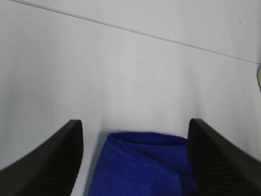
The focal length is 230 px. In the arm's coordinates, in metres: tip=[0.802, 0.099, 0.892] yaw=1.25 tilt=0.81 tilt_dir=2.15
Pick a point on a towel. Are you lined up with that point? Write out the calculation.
Towel: at (140, 169)
Going straight down, the gripper lands at: (50, 132)
Gap right in the picture ≈ 0.092 m
Gap up in the picture ≈ -0.039 m
Picture right, in the arm's axes = (cos(yaw), sin(yaw)) = (cos(1.25), sin(1.25)) = (0.315, 0.949)
Picture up, in the arm's axes = (-sin(yaw), cos(yaw)) = (-0.949, 0.315)
Move = gap right × picture right + gap up × picture up = 0.092 × (0.315, 0.949) + (-0.039) × (-0.949, 0.315) = (0.066, 0.075) m
Goal = tip + move = (0.802, 0.099) + (0.066, 0.075) = (0.868, 0.174) m
Distance to move = √(0.066² + 0.075²) = 0.100 m
Lined up (within 0.02 m)? 0.100 ≥ 0.02, so no
